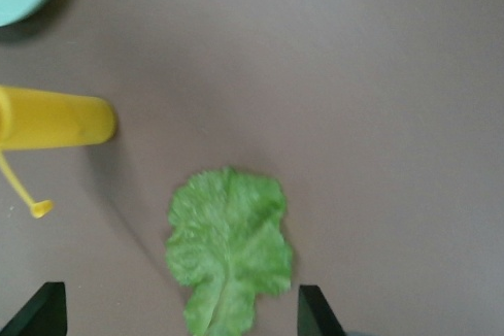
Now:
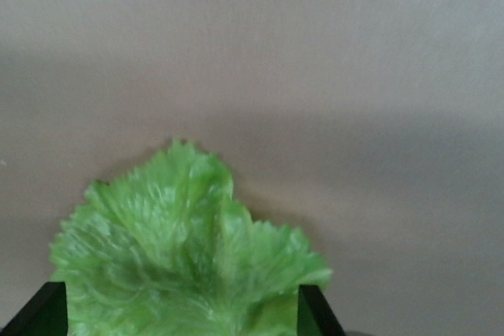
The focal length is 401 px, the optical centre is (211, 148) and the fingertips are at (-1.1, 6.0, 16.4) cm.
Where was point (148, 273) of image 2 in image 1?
[219, 219]
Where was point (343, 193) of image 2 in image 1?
[322, 255]
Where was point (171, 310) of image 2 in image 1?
[214, 241]
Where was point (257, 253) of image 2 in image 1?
[269, 245]
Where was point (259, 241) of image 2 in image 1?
[273, 242]
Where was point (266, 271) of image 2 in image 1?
[265, 257]
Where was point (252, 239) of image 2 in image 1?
[271, 237]
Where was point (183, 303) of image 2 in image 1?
[221, 242]
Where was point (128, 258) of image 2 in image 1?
[217, 206]
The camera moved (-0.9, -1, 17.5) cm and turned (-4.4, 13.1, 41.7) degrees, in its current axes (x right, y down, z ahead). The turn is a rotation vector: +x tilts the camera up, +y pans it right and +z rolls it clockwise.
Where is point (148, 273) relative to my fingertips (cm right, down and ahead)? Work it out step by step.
Same point in image 1: (219, 219)
Lens distortion: small
Without the rotation = (219, 219) rotated by (4.4, -13.1, -41.7) degrees = (169, 199)
Shift in y = 199 - 273 = -74 px
Pixels from centre = 199 - 148 = 51 px
Depth = (focal length * move down - pixels from centre * move ahead) / shift = (401 * (-1) - 51 * 17.5) / (-74) = (-401 - 892.5) / (-74) = -1293.5 / (-74) = 17.5 cm
Right of the camera = (x - centre x) * depth / focal length = (148 - 211) * 17.5 / 401 = -2.7 cm
Down from the camera = (y - centre y) * depth / focal length = (273 - 148) * 17.5 / 401 = 5.5 cm
Offset = (right, down, depth) - fingertips = (-2.7, 5.5, 17.5) - (-1.1, 6.0, 16.4) = (-1.6, -0.5, 1.1) cm
Would closing now pinch that exact spot? maybe
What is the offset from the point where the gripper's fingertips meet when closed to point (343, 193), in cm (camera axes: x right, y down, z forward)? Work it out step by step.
Same point in image 1: (322, 255)
Lens distortion: small
Without the rotation = (322, 255) rotated by (4.4, -13.1, -41.7) degrees = (264, 157)
Shift in x = 264 - 343 = -79 px
Pixels from centre = 264 - 211 = 53 px
Depth = (focal length * move right - pixels from centre * move ahead) / shift = (401 * (-0.9) - 53 * 17.5) / (-79) = (-360.9 - 927.5) / (-79) = -1288.4 / (-79) = 16.3 cm
Right of the camera = (x - centre x) * depth / focal length = (343 - 211) * 16.3 / 401 = 5.4 cm
Down from the camera = (y - centre y) * depth / focal length = (193 - 148) * 16.3 / 401 = 1.8 cm
Offset = (right, down, depth) - fingertips = (5.4, 1.8, 16.3) - (-1.1, 6.0, 16.4) = (6.5, -4.2, -0.1) cm
Would closing now pinch that exact spot? no
